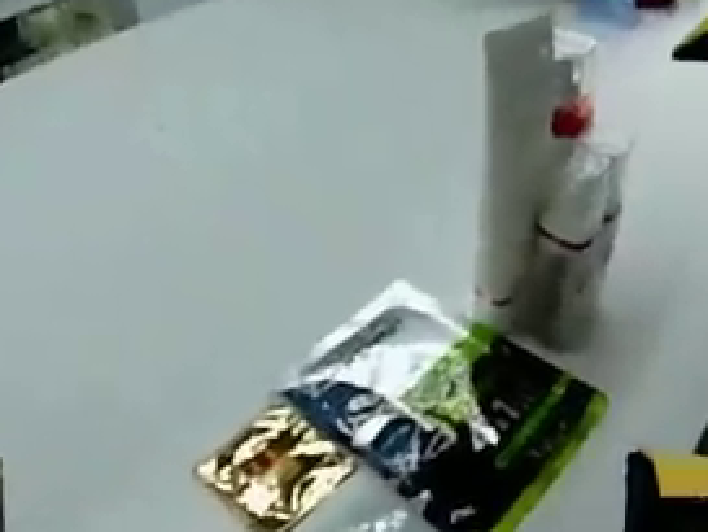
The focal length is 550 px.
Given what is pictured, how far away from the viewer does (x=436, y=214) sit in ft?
1.397

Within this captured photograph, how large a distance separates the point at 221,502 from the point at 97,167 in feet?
1.374

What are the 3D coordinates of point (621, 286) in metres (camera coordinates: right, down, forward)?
(0.184, 0.017, 0.347)

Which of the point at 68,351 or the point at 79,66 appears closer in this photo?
the point at 68,351

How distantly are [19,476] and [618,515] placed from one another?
0.327m

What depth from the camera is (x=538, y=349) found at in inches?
12.45

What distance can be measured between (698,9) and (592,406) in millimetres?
1045

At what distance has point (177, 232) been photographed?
0.436 metres

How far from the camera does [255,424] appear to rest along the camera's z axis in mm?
293

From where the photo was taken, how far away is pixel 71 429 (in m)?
0.291

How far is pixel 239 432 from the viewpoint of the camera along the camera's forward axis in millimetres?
289

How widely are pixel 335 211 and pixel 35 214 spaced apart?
304 mm

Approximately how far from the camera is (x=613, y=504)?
0.235 meters

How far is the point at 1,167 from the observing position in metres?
0.574

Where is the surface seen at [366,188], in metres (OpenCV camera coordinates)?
(0.011, -0.065, 0.462)

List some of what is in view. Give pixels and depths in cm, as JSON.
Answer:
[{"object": "red collar", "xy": [571, 118], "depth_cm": 26.8}, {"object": "white table", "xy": [141, 237], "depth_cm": 43.5}, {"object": "tall white tube", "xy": [517, 164], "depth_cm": 24.6}]

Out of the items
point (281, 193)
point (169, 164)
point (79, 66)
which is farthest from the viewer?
point (79, 66)
